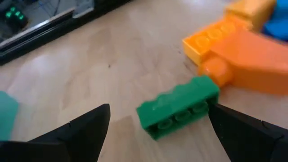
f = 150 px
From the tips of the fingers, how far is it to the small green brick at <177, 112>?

0.014m.

